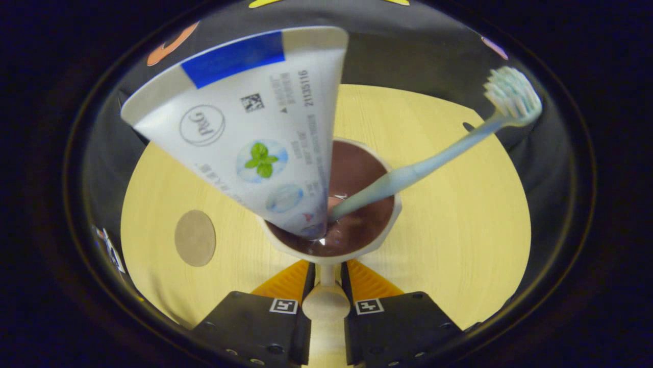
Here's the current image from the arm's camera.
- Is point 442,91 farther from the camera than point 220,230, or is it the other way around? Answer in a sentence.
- Point 442,91 lies farther out.
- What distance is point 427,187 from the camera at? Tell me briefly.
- 0.184 meters.
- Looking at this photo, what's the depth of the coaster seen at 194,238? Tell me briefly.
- 0.151 meters or so.
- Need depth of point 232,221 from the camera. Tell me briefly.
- Looks like 0.164 meters.
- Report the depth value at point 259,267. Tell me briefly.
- Depth: 0.144 meters.
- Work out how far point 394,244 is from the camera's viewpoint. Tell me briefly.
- Approximately 0.157 meters.
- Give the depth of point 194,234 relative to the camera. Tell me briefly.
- Close to 0.154 meters.
